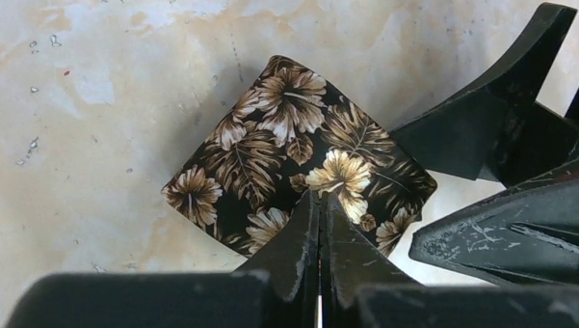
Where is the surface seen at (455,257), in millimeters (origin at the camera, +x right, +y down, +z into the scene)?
(60, 34, 147)

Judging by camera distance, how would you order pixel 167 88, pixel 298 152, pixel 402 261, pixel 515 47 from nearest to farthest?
pixel 298 152 < pixel 167 88 < pixel 515 47 < pixel 402 261

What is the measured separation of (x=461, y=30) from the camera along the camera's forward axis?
0.836ft

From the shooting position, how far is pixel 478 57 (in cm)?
26.4

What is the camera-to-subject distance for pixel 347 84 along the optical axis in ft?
0.71

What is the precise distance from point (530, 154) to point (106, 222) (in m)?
0.20

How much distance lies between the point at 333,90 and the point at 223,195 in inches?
2.15

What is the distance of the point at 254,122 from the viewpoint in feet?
0.49

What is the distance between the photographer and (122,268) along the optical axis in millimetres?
173

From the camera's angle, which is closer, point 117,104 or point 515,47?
point 117,104

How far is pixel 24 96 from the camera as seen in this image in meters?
0.15

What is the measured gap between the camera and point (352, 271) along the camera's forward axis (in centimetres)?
8.5

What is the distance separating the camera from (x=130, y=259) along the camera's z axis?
174 mm

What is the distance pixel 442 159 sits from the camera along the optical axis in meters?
0.23

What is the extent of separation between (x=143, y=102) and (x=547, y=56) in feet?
0.64

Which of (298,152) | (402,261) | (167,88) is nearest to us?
(298,152)

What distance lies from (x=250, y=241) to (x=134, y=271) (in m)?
0.06

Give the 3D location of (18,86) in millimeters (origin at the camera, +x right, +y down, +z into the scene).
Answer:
(-95, -27, 151)

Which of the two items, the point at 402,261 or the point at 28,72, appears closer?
the point at 28,72

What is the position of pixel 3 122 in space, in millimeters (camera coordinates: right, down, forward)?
(-99, -15, 151)

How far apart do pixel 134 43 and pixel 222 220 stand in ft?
0.26

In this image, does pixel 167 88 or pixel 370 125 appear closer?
pixel 370 125
